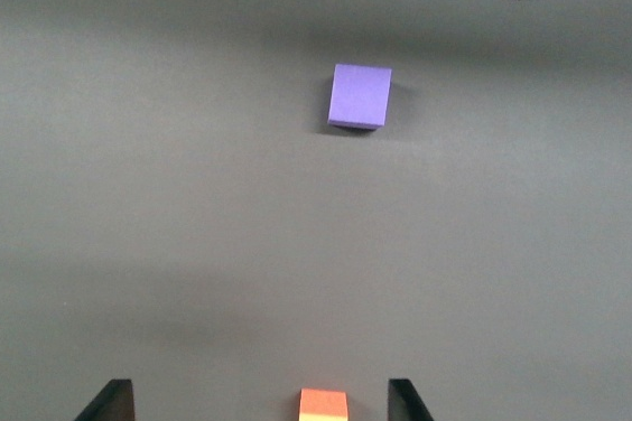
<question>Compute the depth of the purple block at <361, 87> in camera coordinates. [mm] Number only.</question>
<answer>470</answer>
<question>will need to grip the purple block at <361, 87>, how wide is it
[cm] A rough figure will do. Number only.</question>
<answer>6</answer>
